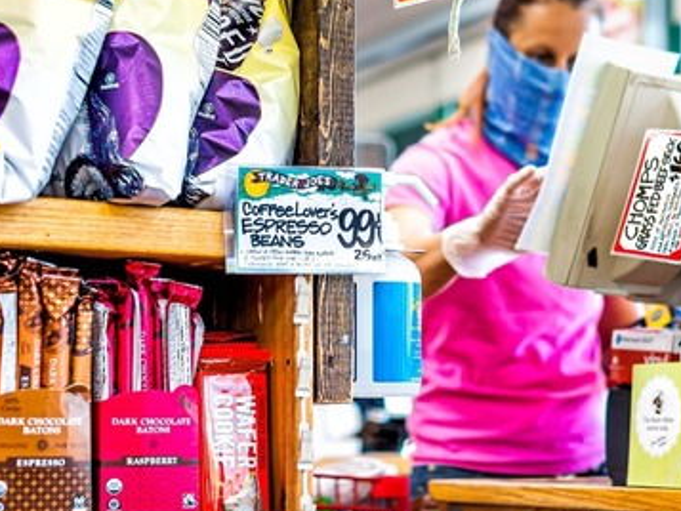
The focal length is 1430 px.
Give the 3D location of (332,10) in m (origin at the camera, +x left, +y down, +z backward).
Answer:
(0.01, -0.30, -1.77)

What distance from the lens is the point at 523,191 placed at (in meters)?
2.44

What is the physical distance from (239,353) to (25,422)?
0.27 metres

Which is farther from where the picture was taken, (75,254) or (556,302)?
(556,302)

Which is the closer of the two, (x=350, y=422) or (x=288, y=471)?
(x=288, y=471)

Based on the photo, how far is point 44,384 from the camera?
5.33 feet

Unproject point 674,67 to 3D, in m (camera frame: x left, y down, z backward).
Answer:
(-0.56, -0.32, -2.38)

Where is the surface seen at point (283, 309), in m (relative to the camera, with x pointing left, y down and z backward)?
(0.07, 0.06, -1.73)

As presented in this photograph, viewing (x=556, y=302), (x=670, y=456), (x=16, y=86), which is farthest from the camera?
(x=556, y=302)

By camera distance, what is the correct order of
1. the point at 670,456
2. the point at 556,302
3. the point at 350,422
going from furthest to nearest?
the point at 350,422 > the point at 556,302 > the point at 670,456

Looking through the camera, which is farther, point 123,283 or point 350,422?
point 350,422

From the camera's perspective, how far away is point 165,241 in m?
1.64

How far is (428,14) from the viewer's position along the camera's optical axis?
864 centimetres

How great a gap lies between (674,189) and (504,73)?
118 centimetres

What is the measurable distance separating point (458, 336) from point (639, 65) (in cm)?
100

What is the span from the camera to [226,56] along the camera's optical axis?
177 cm

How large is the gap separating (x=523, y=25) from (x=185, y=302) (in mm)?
1764

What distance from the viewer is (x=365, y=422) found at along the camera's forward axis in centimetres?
725

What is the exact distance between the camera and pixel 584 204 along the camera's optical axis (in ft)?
7.59

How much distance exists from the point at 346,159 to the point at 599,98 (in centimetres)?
71

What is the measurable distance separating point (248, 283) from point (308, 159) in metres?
0.20

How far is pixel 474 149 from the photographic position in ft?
10.9

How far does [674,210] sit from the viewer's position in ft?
7.09
